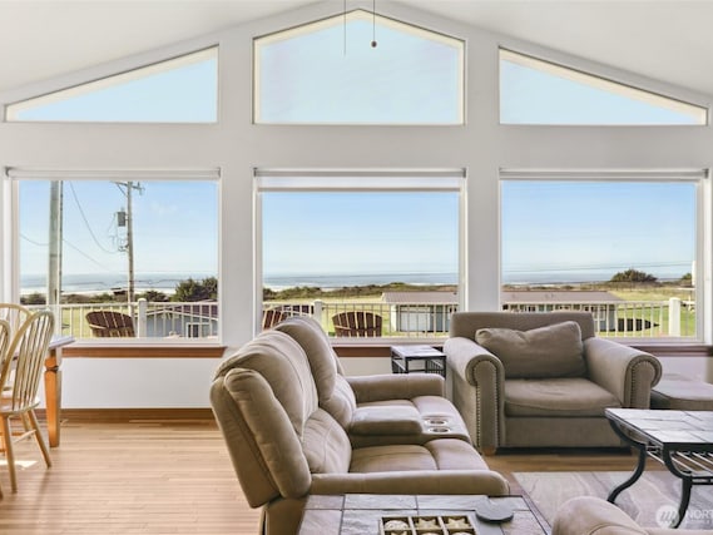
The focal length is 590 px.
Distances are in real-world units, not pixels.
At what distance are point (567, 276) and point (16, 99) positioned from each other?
4.75 meters

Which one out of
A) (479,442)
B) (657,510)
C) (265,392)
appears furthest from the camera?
(479,442)

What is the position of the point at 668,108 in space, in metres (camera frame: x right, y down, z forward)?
(2.61, -1.33, 4.84)

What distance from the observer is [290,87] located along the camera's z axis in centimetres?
486

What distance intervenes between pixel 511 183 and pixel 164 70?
3.04m

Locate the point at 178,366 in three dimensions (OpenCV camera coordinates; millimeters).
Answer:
(-1445, 805, 4803)

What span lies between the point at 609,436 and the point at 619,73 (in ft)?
9.65

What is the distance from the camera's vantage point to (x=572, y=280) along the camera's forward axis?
16.2 feet

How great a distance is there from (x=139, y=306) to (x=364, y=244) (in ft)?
6.39

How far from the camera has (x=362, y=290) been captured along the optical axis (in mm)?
5008

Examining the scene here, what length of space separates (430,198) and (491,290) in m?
0.92

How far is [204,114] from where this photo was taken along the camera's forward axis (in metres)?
4.85

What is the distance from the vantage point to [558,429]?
370 centimetres

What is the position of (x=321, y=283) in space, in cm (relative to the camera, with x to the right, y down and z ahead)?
(-30, 14, 500)

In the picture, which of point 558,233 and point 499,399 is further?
point 558,233

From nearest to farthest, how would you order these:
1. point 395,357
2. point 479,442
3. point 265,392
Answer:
1. point 265,392
2. point 479,442
3. point 395,357

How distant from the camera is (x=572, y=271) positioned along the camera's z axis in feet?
16.2

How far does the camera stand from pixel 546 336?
4.22 metres

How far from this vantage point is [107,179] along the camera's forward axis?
4.91m

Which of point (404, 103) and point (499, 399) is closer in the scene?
point (499, 399)

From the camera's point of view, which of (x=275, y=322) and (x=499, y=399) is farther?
(x=275, y=322)

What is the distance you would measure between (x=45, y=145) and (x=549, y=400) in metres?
4.30

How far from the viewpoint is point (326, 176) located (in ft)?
16.0
